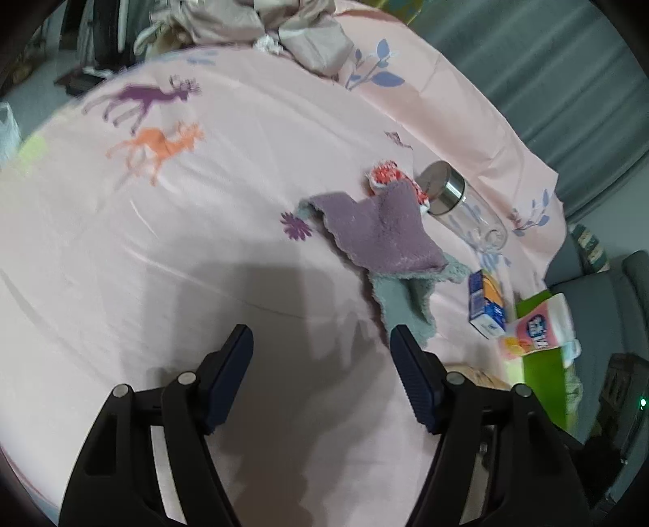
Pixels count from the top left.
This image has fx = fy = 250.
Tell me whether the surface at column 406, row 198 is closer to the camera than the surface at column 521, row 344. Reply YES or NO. YES
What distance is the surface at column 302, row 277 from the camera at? 15.7 cm
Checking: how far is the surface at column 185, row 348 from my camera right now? 10.3 cm
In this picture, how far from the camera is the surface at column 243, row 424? 9.9 cm
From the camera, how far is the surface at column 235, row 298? 12.9 cm
